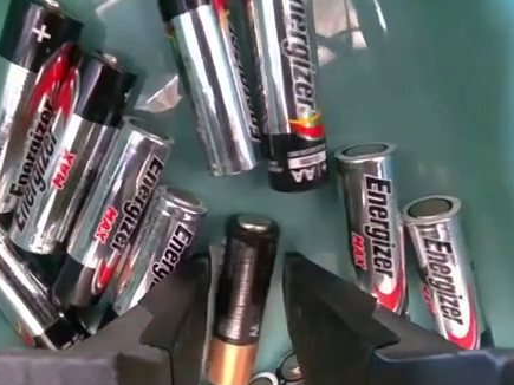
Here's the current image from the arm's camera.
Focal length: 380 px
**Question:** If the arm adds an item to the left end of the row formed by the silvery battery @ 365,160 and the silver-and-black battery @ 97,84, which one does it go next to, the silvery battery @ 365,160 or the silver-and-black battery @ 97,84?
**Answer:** The silver-and-black battery.

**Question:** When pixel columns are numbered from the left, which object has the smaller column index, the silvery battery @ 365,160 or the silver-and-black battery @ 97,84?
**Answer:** The silver-and-black battery.

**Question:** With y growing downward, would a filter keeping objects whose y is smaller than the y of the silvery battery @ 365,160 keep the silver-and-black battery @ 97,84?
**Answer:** Yes.

